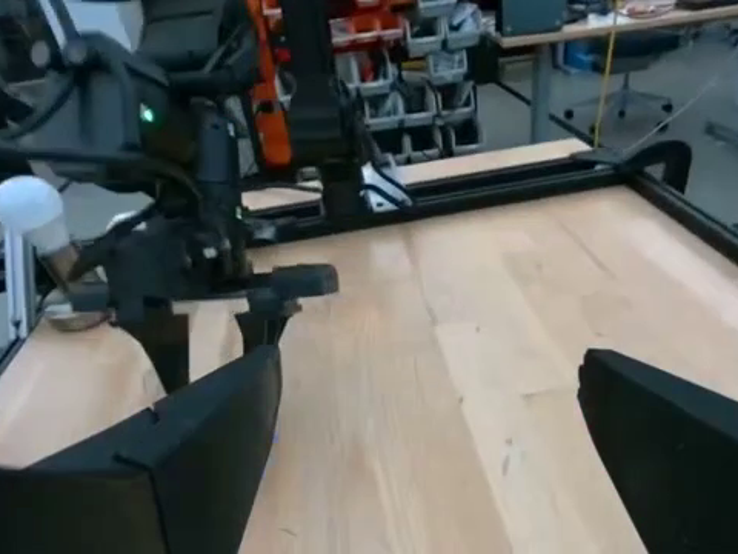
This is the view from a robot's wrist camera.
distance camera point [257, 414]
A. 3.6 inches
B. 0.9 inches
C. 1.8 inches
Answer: A
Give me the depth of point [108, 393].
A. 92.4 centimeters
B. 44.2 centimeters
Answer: B
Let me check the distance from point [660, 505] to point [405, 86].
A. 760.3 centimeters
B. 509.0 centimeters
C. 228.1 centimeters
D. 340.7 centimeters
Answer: C
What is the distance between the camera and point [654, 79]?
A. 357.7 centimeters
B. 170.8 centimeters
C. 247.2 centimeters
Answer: A
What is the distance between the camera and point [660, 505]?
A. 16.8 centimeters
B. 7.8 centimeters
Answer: B
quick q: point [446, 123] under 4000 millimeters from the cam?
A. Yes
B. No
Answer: A
